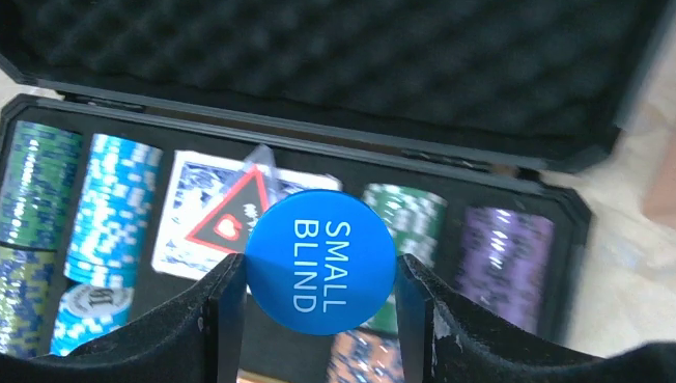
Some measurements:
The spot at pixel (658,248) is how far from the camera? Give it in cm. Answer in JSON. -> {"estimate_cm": 25.4}
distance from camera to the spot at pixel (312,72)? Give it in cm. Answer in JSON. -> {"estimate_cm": 23.5}
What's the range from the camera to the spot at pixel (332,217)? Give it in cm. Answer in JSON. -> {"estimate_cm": 14.3}
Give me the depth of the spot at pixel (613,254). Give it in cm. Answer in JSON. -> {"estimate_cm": 25.7}
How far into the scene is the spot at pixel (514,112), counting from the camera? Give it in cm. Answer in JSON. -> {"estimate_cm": 22.3}
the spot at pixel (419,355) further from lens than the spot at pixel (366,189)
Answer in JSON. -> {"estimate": false}
